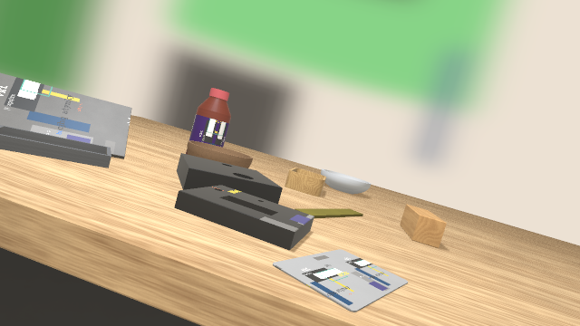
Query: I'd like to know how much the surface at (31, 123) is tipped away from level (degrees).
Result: 43 deg.
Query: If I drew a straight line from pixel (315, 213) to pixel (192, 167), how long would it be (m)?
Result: 0.136 metres.
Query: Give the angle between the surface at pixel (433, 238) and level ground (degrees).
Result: 90 deg.
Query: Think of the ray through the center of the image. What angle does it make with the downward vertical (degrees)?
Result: 86 deg.
